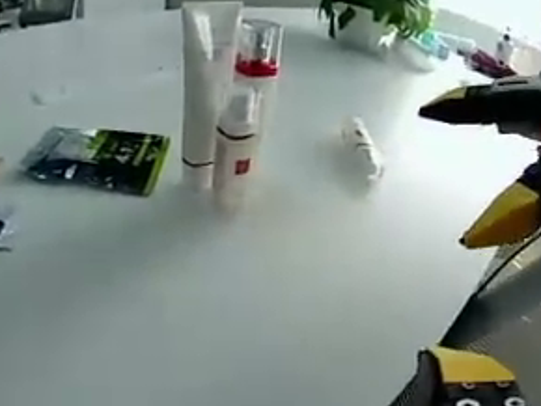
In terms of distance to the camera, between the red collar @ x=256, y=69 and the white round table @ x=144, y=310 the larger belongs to the red collar.
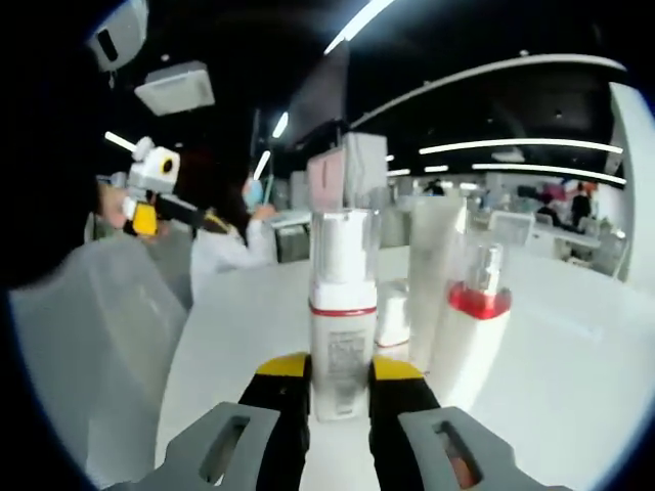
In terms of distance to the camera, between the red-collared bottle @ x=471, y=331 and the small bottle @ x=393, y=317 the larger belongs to the small bottle.
